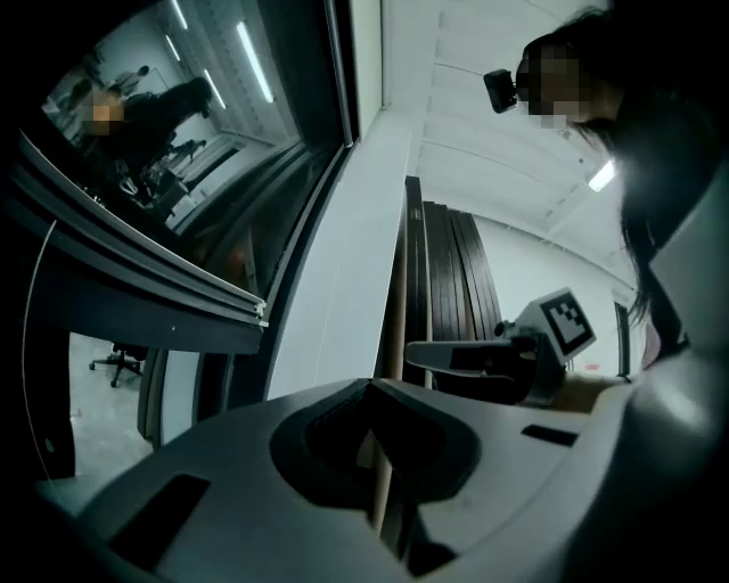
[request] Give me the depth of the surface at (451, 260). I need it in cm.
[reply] About 66.6 cm.
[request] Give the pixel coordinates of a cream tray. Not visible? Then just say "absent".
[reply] absent
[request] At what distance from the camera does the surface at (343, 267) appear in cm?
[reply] Somewhere near 47.6 cm.
